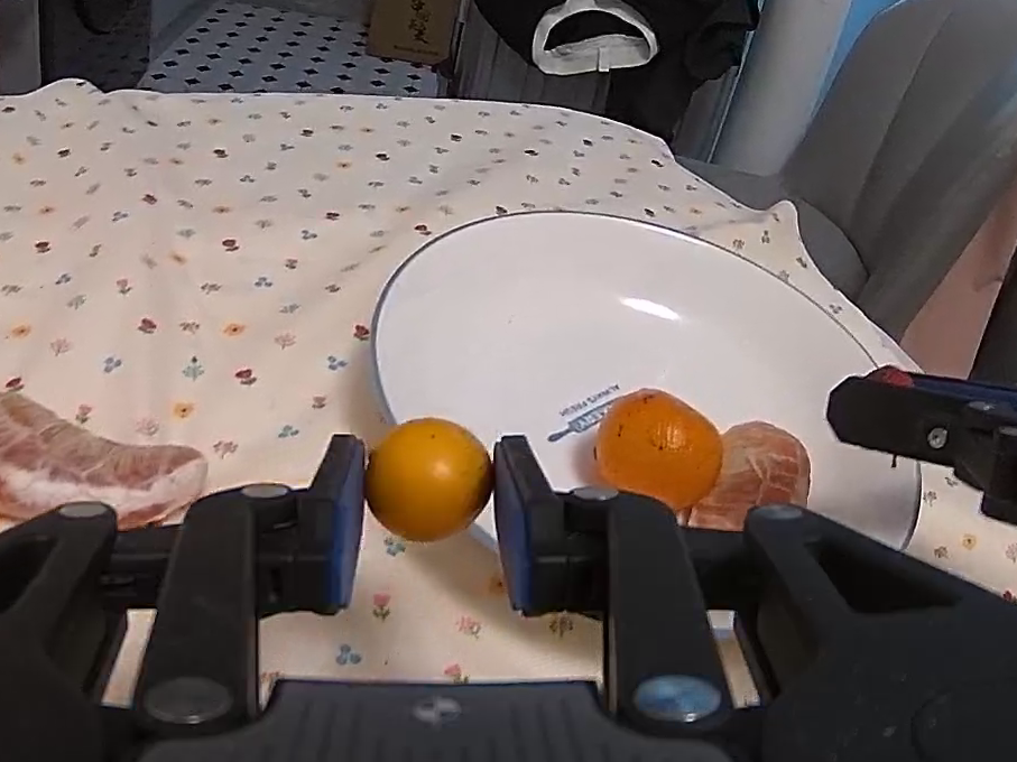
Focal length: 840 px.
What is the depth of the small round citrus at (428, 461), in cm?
14.9
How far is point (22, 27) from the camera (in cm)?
138.8
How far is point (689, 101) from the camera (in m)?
1.179
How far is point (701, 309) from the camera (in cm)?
35.0
